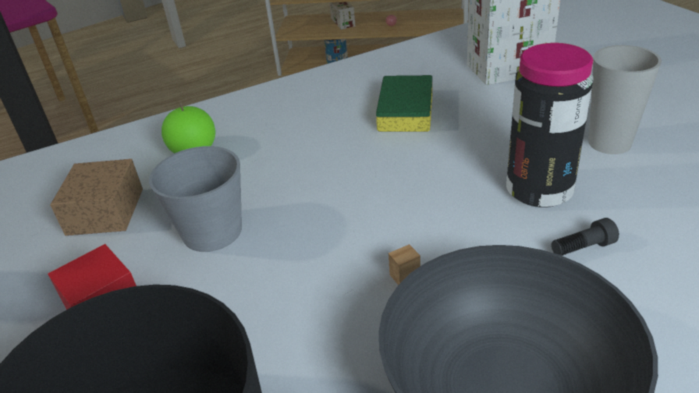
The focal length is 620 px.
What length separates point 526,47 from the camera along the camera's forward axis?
2.680ft

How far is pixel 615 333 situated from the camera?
1.472 feet

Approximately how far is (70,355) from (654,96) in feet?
2.339

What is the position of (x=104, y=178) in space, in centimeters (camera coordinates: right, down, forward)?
(-26.0, -1.9, 65.7)

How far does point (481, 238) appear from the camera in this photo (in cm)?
59.7

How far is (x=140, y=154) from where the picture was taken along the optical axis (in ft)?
2.530

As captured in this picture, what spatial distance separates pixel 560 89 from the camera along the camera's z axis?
1.777 feet

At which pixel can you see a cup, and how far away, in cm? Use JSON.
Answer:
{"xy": [619, 95], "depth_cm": 63.7}

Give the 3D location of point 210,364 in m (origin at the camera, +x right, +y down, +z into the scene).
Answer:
(-0.109, 0.132, 0.486)

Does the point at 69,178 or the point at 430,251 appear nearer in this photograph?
the point at 430,251

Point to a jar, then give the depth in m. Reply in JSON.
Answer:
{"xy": [548, 122], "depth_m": 0.560}

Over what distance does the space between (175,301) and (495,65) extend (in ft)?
1.806

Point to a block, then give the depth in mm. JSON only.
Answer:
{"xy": [403, 263], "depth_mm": 540}

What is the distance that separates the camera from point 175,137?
719 mm

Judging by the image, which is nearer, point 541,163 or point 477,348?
point 477,348

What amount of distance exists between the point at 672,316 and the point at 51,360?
1.563 feet

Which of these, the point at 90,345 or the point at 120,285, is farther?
the point at 120,285

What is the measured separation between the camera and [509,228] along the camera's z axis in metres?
0.604

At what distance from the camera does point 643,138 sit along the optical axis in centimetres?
70.7

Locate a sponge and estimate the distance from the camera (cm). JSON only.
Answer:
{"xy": [405, 104], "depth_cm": 76.1}

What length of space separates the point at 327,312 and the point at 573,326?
0.659 feet
